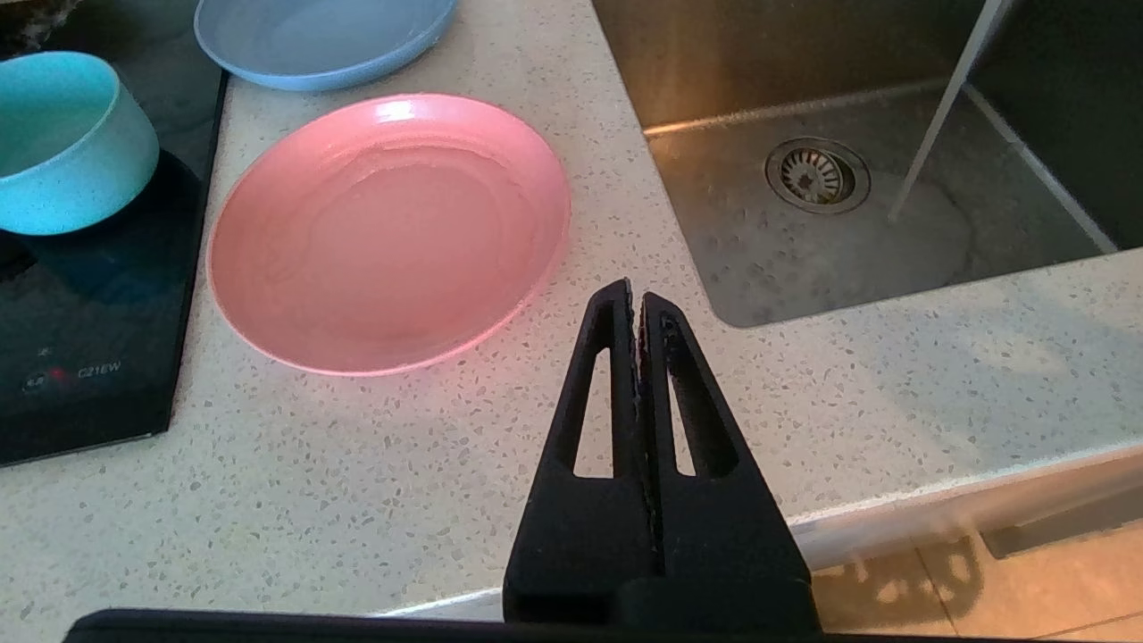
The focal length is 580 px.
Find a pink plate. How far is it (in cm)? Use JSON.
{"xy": [387, 227], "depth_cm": 35.0}
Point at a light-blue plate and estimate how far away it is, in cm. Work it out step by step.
Position in the image: (322, 39)
Edge pixels: (200, 46), (431, 46)
Size in the image = 431 - 200 = 231 px
Physical size ~ 16.6 cm
Distance = focal length * physical size / size in the image = 580 * 16.6 / 231 = 41.7 cm
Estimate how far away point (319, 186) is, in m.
0.365
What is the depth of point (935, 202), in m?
0.530
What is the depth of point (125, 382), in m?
0.305
